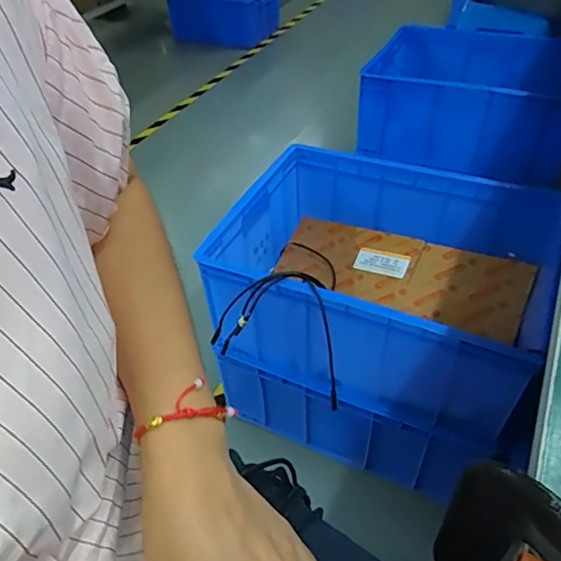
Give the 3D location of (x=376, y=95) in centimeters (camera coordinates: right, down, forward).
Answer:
(24.0, -46.4, 133.5)

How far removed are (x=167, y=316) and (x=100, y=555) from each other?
149mm

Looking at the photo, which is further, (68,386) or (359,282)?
(359,282)

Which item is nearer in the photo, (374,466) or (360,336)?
(360,336)

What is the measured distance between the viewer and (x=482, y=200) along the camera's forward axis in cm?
97.5

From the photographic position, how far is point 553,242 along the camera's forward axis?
3.034 ft

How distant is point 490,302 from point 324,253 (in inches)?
12.45

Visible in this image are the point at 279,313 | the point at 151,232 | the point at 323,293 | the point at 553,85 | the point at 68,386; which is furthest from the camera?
the point at 553,85

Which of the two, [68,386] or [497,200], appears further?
[497,200]

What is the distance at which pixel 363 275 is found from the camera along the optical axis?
3.264 feet

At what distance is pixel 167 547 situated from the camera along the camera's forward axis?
0.28 metres

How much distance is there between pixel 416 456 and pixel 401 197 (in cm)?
50.0

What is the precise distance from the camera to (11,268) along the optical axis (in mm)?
193

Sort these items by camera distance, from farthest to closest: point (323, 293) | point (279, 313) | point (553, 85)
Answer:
point (553, 85), point (279, 313), point (323, 293)

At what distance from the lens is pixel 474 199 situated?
38.66 inches

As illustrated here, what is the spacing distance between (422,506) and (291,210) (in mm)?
632

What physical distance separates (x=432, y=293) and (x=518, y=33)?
3.475ft

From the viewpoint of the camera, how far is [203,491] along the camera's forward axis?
286 mm

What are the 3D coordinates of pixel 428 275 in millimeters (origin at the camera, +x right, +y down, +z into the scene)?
(266, -8, 957)

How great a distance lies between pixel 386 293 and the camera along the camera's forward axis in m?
0.97

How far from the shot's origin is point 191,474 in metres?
0.29

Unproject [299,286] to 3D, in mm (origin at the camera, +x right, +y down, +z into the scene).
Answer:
(27, 9, 765)

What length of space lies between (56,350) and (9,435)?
3.7cm
